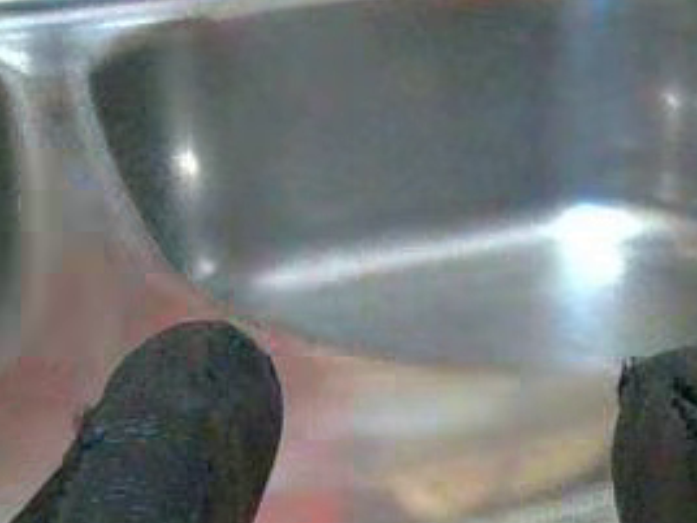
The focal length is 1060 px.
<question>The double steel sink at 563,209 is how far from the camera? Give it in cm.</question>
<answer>roughly 57.7 centimetres</answer>
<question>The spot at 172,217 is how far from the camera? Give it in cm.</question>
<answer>roughly 48.4 centimetres</answer>
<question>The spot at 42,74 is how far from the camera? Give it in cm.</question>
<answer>roughly 41.3 centimetres</answer>
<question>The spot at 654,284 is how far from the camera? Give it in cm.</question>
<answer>roughly 54.3 centimetres</answer>
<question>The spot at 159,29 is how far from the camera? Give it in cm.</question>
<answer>roughly 48.2 centimetres</answer>
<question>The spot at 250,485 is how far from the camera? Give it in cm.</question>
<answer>roughly 9.4 centimetres</answer>
